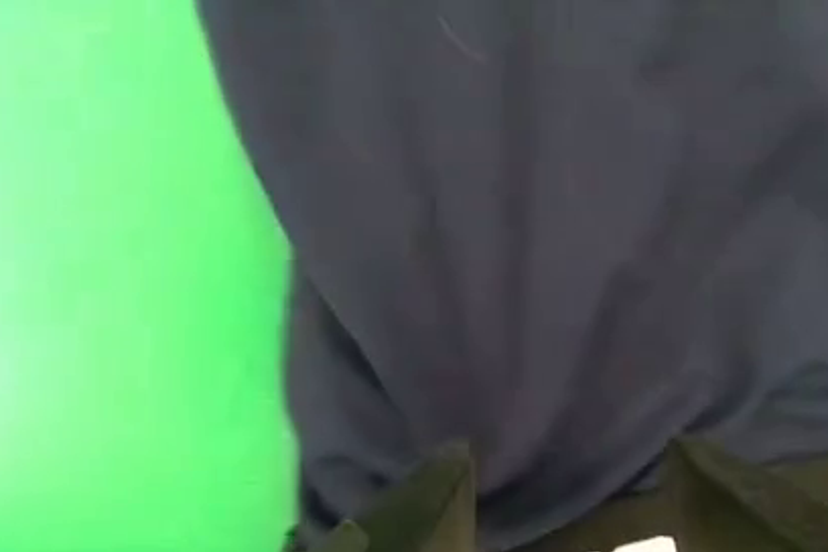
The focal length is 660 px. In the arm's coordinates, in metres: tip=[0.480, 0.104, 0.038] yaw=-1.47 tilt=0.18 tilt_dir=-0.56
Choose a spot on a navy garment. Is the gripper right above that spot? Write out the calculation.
Navy garment: pixel (751, 222)
Spot straight below the gripper: (536, 426)
Error right in the image ≈ 0.047 m
Error up in the image ≈ 0.041 m
Image right, in the arm's axes = (cos(yaw), sin(yaw)) = (cos(-1.47), sin(-1.47)) = (0.101, -0.995)
Image up, in the arm's axes = (-sin(yaw), cos(yaw)) = (0.995, 0.101)
Move = error right · image right + error up · image up = 0.047 · (0.101, -0.995) + 0.041 · (0.995, 0.101) = (0.046, -0.043) m
New position = tip + move = (0.480, 0.104) + (0.046, -0.043) = (0.526, 0.061) m
Length of the move = √(0.046² + (-0.043)²) = 0.063 m
Lined up (within 0.02 m)? 0.063 ≥ 0.02, so no
